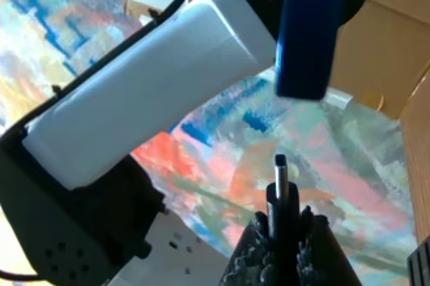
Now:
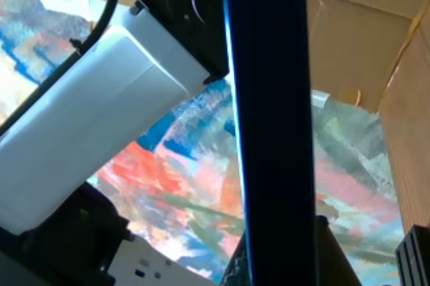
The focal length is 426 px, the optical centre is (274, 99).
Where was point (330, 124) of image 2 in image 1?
[348, 126]
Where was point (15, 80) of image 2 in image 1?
[43, 48]
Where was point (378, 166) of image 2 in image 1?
[391, 173]
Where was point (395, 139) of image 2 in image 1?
[415, 148]
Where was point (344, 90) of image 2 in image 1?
[367, 94]
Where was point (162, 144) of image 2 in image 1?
[180, 127]
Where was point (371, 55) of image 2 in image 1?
[400, 62]
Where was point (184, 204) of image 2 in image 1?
[194, 189]
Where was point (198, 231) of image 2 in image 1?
[203, 217]
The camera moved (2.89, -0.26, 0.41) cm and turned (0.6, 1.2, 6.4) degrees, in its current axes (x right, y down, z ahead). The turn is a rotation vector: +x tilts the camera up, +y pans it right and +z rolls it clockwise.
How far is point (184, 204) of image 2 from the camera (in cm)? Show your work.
Match in image 1: (194, 189)
Lens distortion: small
Without the rotation = (194, 189) rotated by (-0.6, -1.2, -6.4) degrees = (195, 203)
Parallax in x = 195 − 184 = 11 px
Pixels from centre = 195 − 274 = -79 px
Depth = (focal length × move right − pixels from centre × move ahead) / parallax = (426 × 2.89 − (-79) × 0.41) / 11 = (1231.14 − (-32.39)) / 11 = 1263.53 / 11 = 114.9 cm
